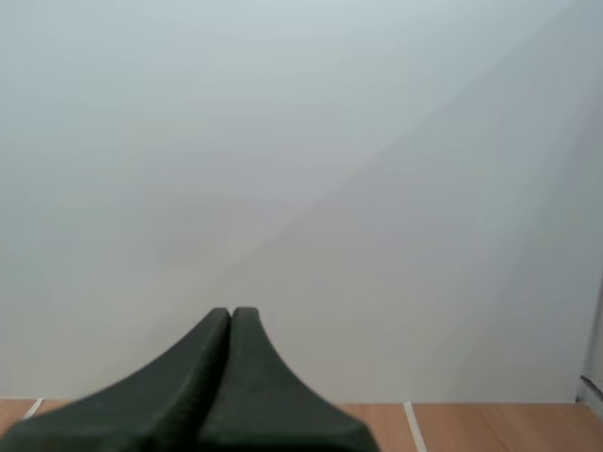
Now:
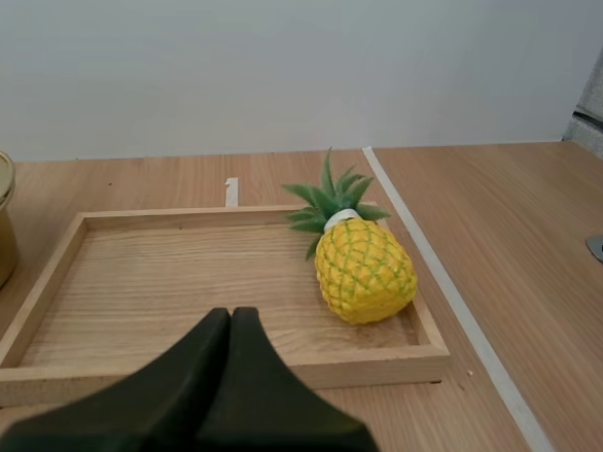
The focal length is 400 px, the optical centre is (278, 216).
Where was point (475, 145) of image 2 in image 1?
[497, 402]
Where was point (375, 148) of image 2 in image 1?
[413, 404]
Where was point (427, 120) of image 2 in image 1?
[453, 384]
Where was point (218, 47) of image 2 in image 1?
[296, 337]
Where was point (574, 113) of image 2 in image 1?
[582, 377]
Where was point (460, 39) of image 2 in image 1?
[471, 332]
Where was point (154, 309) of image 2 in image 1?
out of view
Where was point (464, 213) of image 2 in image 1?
out of view
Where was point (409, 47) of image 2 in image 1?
[432, 337]
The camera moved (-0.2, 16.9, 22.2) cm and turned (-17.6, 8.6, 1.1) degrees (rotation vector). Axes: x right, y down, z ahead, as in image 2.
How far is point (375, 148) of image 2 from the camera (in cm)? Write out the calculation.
Match in image 1: (413, 404)
Lens distortion: small
Without the rotation = (413, 404) rotated by (17.6, -8.6, -1.1) degrees = (342, 263)
Disparity in y = 263 - 148 = 115 px
Pixels from centre = 263 - 216 = 47 px
Depth = (focal length * move down - pixels from centre * move ahead) / disparity = (400 * 16.9 - 47 * 22.2) / 115 = (6760 - 1043.4) / 115 = 5716.6 / 115 = 49.7 cm
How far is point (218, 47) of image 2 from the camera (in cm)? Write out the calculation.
Match in image 1: (296, 337)
Lens distortion: small
Without the rotation = (296, 337) rotated by (17.6, -8.6, -1.1) degrees = (237, 211)
Disparity in y = 211 - 47 = 164 px
Pixels from centre = 211 - 216 = -5 px
Depth = (focal length * move down - pixels from centre * move ahead) / disparity = (400 * 16.9 - (-5) * 22.2) / 164 = (6760 - (-111)) / 164 = 6871 / 164 = 41.9 cm
